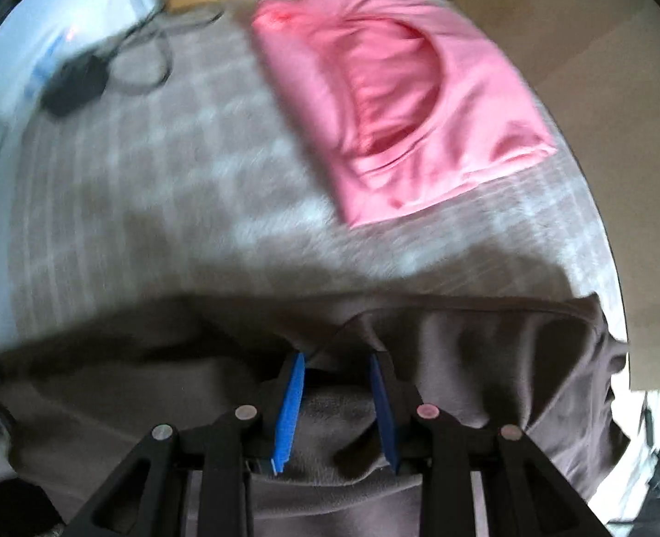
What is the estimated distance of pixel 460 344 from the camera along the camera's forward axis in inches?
5.63

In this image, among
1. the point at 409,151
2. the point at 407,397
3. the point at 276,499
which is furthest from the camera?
the point at 409,151

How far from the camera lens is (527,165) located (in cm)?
18.4

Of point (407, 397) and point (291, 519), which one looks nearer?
point (407, 397)

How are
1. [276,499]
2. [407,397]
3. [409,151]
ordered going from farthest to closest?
1. [409,151]
2. [276,499]
3. [407,397]

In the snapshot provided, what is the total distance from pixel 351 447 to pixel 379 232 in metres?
0.121

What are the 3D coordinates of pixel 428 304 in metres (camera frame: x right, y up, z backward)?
(0.055, -0.019, -0.151)

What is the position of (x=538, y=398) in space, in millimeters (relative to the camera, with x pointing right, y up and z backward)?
(133, -80, -130)

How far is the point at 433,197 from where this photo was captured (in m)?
0.168

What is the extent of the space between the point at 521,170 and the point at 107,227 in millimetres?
328

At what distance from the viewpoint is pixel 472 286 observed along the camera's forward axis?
17.0 centimetres

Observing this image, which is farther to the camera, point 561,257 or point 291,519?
point 561,257

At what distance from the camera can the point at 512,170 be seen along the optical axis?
18.0 cm

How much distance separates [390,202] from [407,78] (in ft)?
0.324

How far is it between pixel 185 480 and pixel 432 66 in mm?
273

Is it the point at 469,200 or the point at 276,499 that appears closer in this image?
the point at 276,499

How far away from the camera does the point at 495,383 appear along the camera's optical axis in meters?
0.135

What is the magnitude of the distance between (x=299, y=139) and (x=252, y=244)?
0.076m

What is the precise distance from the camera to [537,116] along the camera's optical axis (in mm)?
191

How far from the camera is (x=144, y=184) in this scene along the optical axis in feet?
0.524

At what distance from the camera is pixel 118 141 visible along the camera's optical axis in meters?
0.162

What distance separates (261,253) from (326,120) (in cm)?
9.4

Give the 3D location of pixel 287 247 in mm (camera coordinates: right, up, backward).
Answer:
(-25, 12, -162)
